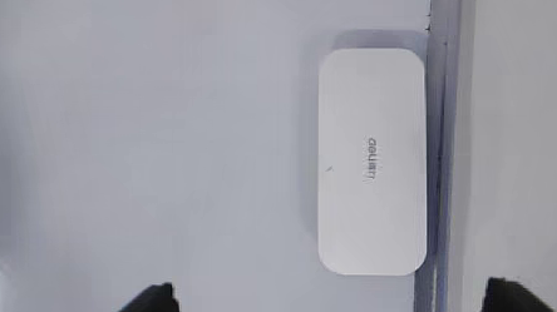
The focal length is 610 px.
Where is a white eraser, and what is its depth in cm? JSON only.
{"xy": [373, 122], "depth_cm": 34.7}
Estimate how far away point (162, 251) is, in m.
0.378
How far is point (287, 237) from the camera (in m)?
0.375
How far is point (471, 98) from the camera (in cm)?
38.2
